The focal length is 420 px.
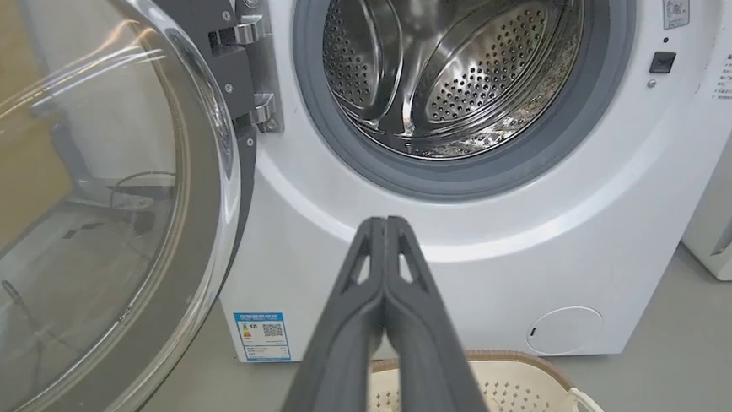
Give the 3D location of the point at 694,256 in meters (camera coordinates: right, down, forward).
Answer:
(0.727, 0.112, 0.857)

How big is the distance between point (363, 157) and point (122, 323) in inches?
10.95

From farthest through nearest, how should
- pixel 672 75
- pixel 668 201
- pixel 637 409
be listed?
1. pixel 637 409
2. pixel 668 201
3. pixel 672 75

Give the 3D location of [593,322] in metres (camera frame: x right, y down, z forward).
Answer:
(0.336, 0.175, 0.591)

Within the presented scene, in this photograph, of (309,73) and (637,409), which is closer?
(309,73)

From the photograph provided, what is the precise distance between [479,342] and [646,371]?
0.295 m

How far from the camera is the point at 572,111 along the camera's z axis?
0.446 m

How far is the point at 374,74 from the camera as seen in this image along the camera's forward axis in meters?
0.785

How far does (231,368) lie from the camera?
0.688 m

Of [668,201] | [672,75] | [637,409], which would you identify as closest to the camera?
[672,75]

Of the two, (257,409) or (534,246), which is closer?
(534,246)

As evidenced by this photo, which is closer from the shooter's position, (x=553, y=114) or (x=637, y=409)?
(x=553, y=114)

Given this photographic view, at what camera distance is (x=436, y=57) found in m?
0.766

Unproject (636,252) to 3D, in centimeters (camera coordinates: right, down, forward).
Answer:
(35.2, 6.0, 51.3)

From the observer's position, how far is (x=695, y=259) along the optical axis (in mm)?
850

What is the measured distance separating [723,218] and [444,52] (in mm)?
642

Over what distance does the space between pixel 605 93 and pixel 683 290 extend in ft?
1.966

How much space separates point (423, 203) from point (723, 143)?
0.345 meters

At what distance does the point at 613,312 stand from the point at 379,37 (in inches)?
23.56

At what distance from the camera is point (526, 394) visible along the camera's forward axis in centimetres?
50.6

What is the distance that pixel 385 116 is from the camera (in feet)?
2.754

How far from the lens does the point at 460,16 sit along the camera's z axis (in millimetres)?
734

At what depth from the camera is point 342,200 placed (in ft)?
1.650
